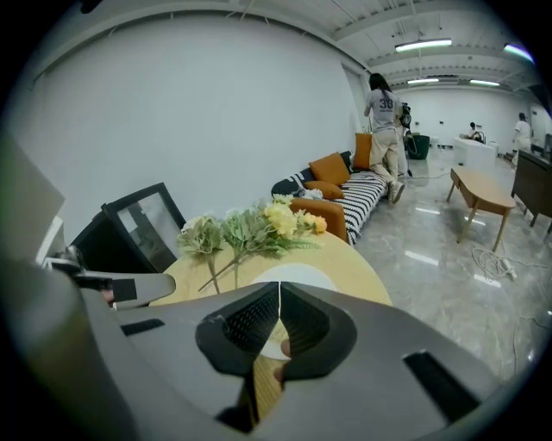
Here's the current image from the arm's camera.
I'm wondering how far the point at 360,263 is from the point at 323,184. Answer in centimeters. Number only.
105.3
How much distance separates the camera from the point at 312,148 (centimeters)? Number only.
136.8
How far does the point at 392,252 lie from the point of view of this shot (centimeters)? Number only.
83.7
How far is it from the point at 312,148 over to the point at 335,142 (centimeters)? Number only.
51.9
